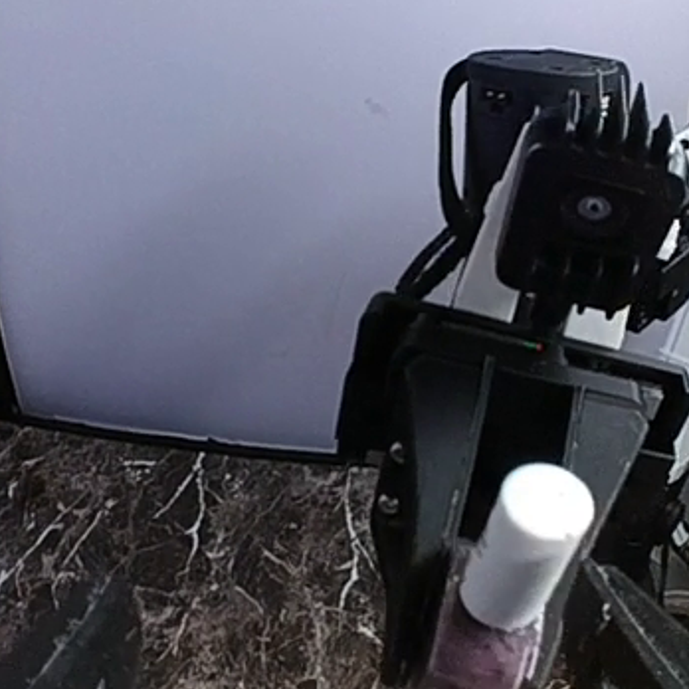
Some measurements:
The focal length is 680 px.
For a straight-on approach to the white cylindrical cap at [541, 515], shift the end effector three centimetres right and one centimetre up.
The forward distance from the fingertips along the approach axis to the bottle at [501, 585] is one centimetre.
Moving straight along its axis, the tool tip reaches the level of the white cylindrical cap at [541, 515] after one centimetre.
